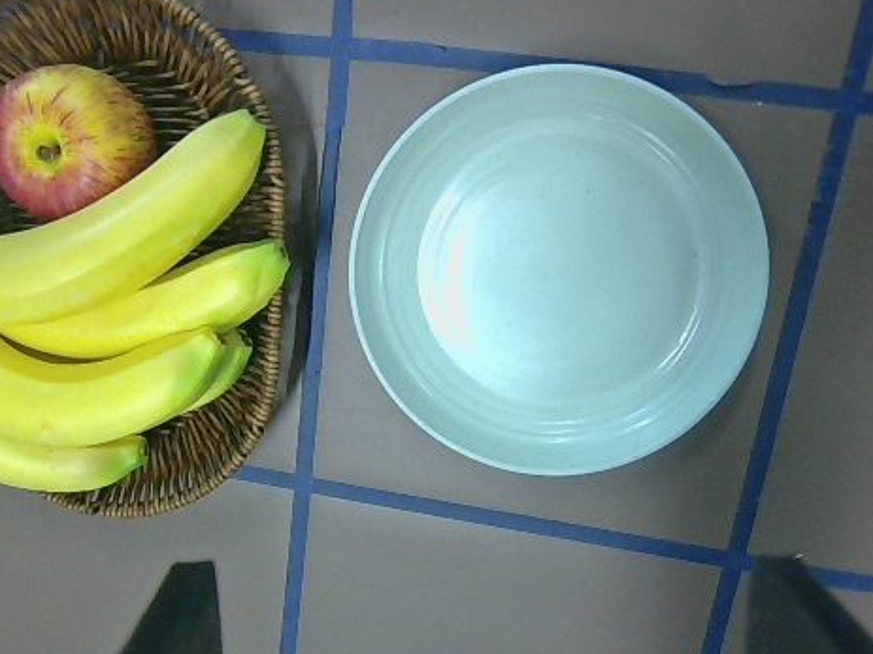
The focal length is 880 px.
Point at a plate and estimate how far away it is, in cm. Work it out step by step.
Position in the image: (560, 247)
Edge pixels: (349, 269), (768, 269)
Size in the image = 768 - 349 = 419 px
Physical size ≈ 19.6 cm
Distance from the camera = focal length * physical size / size in the image = 880 * 19.6 / 419 = 41.2 cm
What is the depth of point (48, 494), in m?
0.475
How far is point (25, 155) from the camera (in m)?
0.398
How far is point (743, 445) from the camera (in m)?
0.449
